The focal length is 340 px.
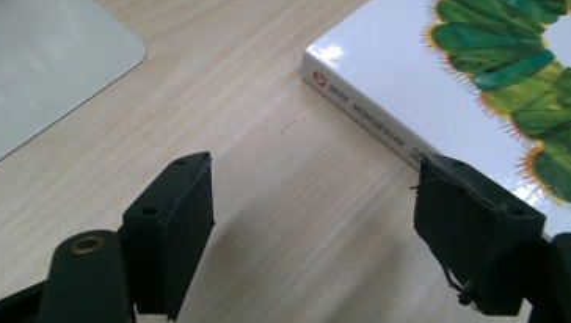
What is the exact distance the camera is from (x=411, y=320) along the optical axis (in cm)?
10.2

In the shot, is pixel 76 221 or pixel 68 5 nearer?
pixel 76 221

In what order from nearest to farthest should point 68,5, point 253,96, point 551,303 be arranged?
point 551,303
point 253,96
point 68,5

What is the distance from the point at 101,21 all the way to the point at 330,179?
0.416ft

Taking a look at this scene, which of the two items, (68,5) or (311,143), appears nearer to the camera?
(311,143)

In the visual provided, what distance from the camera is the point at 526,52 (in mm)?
129

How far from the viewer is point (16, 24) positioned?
6.01 inches

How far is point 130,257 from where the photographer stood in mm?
66

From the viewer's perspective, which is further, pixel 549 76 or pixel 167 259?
pixel 549 76

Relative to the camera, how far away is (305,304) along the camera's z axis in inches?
4.08

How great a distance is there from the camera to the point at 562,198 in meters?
0.103

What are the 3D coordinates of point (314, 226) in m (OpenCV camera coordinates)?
(0.010, 0.022, 0.114)

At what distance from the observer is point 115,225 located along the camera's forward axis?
114 millimetres

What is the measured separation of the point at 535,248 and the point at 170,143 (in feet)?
0.372

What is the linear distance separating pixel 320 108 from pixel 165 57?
71mm

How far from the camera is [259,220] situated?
0.115m

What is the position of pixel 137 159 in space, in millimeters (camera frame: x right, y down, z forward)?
(-54, -1, 125)

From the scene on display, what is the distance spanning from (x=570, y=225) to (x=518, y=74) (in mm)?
56

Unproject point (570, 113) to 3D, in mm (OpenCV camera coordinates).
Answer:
(99, -17, 117)

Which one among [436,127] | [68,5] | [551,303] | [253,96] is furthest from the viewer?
[68,5]

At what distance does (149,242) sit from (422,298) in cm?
8.4

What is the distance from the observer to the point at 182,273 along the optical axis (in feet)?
0.243

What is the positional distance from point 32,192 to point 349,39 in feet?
0.416
